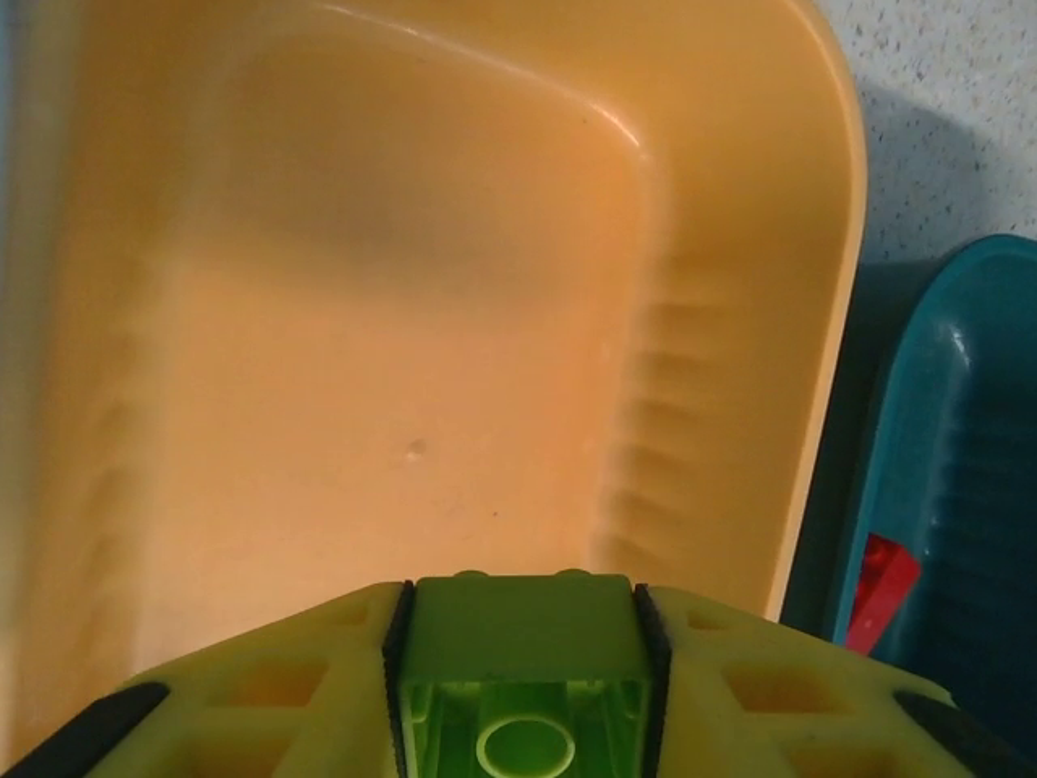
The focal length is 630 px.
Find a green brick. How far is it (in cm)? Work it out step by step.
Location: (527, 673)
Edge pixels: (401, 675), (650, 675)
Size in the image = 650 - 401 = 249 px
Physical size ≈ 2.9 cm
Depth = focal length × physical size / size in the image = 630 × 2.9 / 249 = 7.3 cm
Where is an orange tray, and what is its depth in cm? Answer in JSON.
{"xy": [394, 290], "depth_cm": 16.5}
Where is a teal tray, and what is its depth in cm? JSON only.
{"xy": [948, 478], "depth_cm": 29.3}
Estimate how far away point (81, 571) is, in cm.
12.4
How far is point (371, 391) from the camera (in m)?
0.167
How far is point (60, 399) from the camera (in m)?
0.100
